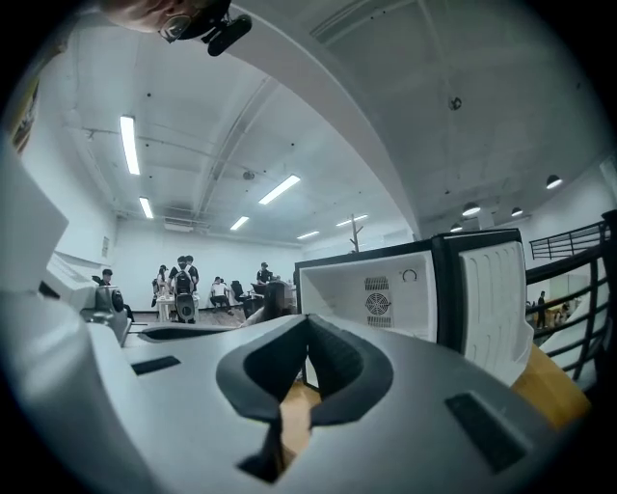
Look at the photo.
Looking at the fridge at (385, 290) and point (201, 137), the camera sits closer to the fridge at (385, 290).
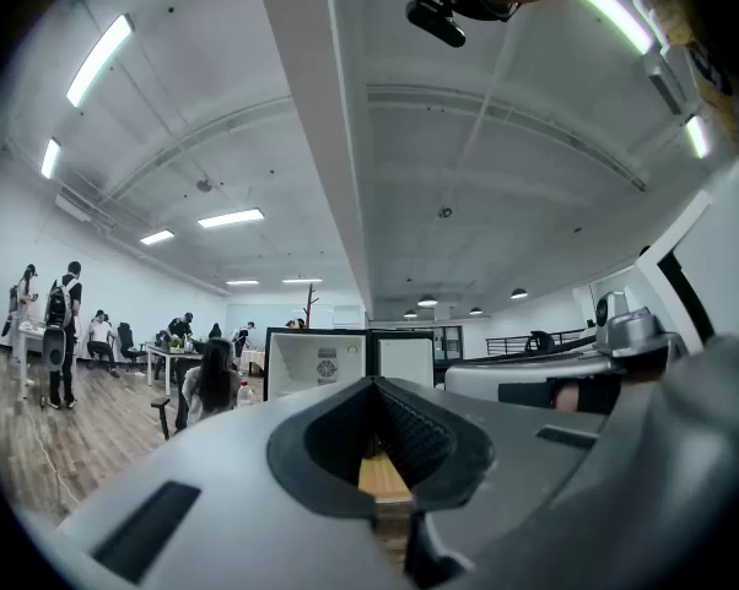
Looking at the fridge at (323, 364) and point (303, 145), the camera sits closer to the fridge at (323, 364).
